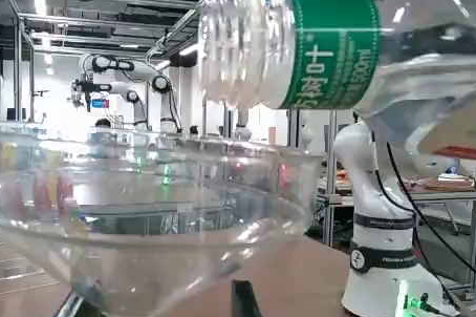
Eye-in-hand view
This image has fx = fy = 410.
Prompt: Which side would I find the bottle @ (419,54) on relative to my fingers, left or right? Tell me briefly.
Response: Right!

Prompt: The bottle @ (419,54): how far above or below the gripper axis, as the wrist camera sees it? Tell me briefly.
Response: About 9.2 centimeters up.

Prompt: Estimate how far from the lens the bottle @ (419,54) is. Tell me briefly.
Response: Roughly 15.5 centimeters from the viewpoint.

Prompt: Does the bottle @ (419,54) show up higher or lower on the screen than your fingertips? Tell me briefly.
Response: The bottle @ (419,54) is higher in the photo.

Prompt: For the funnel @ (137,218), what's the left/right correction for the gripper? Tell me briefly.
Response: Roughly 0.3 centimeters to the left for the funnel @ (137,218).

